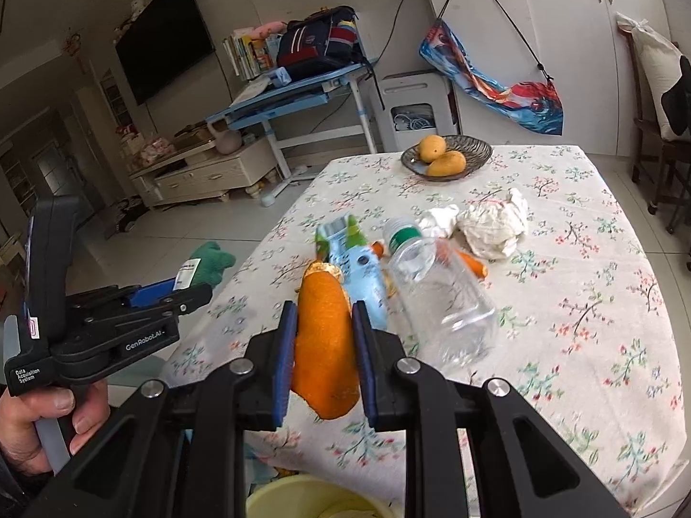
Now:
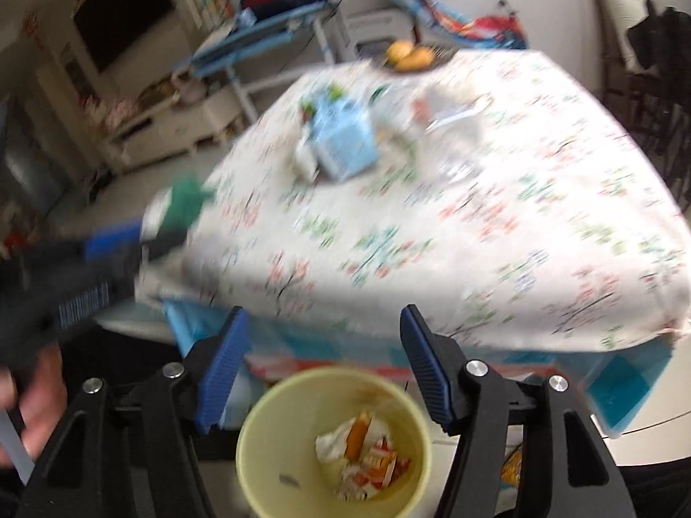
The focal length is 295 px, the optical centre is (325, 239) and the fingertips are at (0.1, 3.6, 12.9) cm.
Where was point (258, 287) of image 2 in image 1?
[257, 438]
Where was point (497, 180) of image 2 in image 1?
[501, 367]
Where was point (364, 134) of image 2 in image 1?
[375, 304]
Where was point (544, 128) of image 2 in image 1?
[569, 285]
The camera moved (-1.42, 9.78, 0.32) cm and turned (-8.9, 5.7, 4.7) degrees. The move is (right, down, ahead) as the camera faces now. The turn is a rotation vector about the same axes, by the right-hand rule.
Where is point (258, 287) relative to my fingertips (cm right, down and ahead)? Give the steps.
Match in image 1: (257, 438)
Lens distortion: too large to triangulate
Estimated depth ≈ 20.4 cm
Right of the camera ≈ -4.8 cm
Down from the camera ≈ 3.4 cm
From the fingertips = (right, down, depth) − fingertips = (-4.8, 3.4, 20.4) − (0.1, 3.6, 12.9) = (-4.9, -0.2, 7.5) cm
Between the fingers? no
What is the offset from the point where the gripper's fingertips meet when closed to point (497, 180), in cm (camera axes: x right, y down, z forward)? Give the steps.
Match in image 1: (501, 367)
Lens distortion: too large to triangulate
Estimated depth ≈ 18.9 cm
Right of the camera ≈ 12.8 cm
Down from the camera ≈ -4.4 cm
From the fingertips = (right, down, depth) − fingertips = (12.8, -4.4, 18.9) − (0.1, 3.6, 12.9) = (12.7, -8.0, 6.0) cm
Between the fingers? no
